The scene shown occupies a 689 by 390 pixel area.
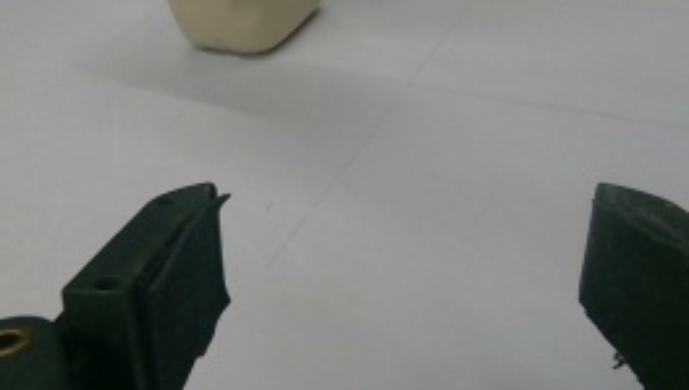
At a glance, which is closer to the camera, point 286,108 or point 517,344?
point 517,344

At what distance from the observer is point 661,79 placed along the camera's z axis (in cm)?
27.2

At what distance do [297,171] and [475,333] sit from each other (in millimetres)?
122

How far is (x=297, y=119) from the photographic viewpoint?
0.31 m

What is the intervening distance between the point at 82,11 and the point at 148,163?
24.9cm

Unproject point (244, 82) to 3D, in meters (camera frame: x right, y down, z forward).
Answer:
(-0.060, -0.068, 0.348)

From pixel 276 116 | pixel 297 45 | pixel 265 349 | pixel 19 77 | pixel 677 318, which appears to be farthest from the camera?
pixel 19 77

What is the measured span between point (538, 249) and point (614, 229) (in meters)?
0.13

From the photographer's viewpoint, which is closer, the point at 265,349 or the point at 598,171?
the point at 265,349

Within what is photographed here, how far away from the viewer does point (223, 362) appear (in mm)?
209

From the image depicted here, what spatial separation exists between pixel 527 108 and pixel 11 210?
27.0 centimetres

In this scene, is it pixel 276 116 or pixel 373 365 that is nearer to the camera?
pixel 373 365

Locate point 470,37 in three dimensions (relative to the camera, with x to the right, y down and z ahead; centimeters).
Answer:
(7.4, -9.2, 33.3)

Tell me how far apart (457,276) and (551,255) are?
36 mm

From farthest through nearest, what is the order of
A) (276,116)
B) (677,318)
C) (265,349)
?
1. (276,116)
2. (265,349)
3. (677,318)

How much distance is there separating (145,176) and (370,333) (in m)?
0.16

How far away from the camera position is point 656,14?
31.5cm

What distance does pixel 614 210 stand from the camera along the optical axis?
8.9cm

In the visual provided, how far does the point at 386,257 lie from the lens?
228 mm

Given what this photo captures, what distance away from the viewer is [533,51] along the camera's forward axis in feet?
1.02

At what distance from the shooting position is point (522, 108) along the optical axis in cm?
27.9

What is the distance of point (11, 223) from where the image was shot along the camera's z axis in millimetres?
294

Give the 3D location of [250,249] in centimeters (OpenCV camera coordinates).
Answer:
(-4.0, 2.4, 24.7)
